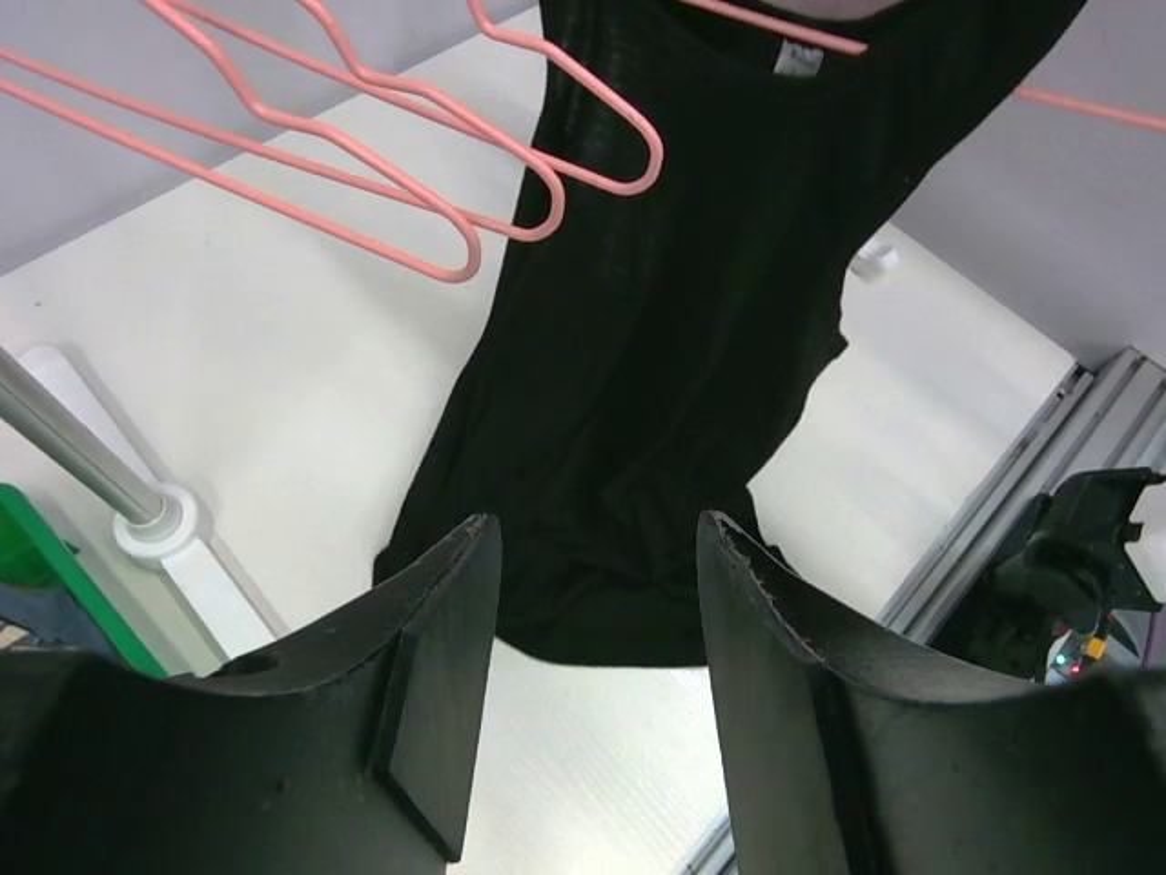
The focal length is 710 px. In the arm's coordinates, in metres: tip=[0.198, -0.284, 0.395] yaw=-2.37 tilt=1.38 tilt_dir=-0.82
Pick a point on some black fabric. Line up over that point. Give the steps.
Black fabric: at (653, 350)
Going straight down, the gripper lands at: (540, 740)
Error right in the picture: about 0.056 m
Error up in the picture: about 0.212 m
Picture right, in the arm's axes = (cos(yaw), sin(yaw)) = (cos(-2.37), sin(-2.37)) = (-0.717, -0.697)
Picture up, in the arm's axes = (-sin(yaw), cos(yaw)) = (0.697, -0.717)
Move = error right * picture right + error up * picture up = 0.056 * (-0.717, -0.697) + 0.212 * (0.697, -0.717) = (0.108, -0.191) m
Target = tip + move = (0.198, -0.284) + (0.108, -0.191) = (0.306, -0.475) m
Distance to move = sqrt(0.108^2 + (-0.191)^2) = 0.219 m
Already lined up (within 0.02 m)? 0.219 >= 0.02, so no
